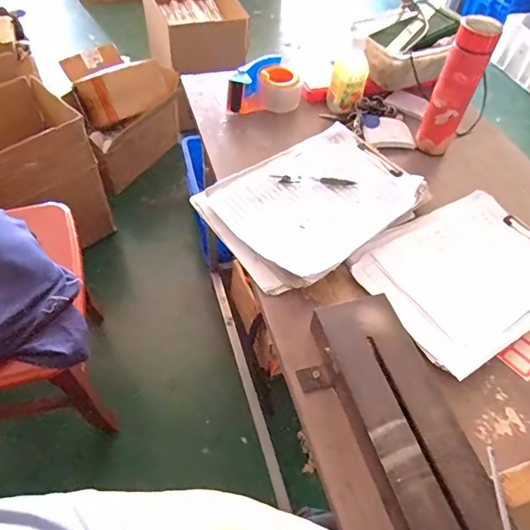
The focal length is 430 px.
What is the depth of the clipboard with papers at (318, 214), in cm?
69.6
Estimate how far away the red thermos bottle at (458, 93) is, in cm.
75.1
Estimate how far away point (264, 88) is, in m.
0.834
